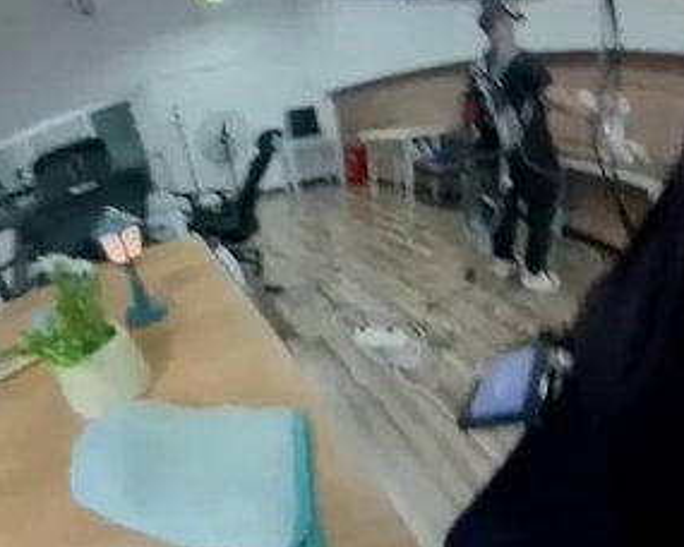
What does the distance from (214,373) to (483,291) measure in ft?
7.035

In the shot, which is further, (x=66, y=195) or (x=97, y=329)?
(x=66, y=195)

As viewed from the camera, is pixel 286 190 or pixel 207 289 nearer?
pixel 207 289

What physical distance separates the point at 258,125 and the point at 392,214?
9.298 feet

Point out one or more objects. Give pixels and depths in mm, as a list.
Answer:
- pouch (198, 478): 207 mm

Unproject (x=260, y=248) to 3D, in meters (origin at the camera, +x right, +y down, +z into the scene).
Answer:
(-0.709, -0.244, 3.348)

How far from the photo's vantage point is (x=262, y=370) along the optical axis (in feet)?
1.297

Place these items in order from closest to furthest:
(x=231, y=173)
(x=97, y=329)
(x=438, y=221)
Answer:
(x=97, y=329), (x=438, y=221), (x=231, y=173)

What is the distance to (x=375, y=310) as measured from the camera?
2.130 meters

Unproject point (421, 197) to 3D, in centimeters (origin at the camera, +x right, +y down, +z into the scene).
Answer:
(90.2, -85.7, 455.7)

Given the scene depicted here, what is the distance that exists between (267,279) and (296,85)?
4083 mm

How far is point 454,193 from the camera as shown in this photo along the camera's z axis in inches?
168.89

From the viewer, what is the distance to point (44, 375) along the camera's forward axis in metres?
0.408

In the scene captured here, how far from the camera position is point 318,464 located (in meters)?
0.271

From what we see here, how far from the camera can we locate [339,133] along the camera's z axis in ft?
19.499

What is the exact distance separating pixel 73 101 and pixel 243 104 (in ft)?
7.921

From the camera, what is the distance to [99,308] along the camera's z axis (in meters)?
0.345

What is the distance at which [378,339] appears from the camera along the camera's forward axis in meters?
1.842
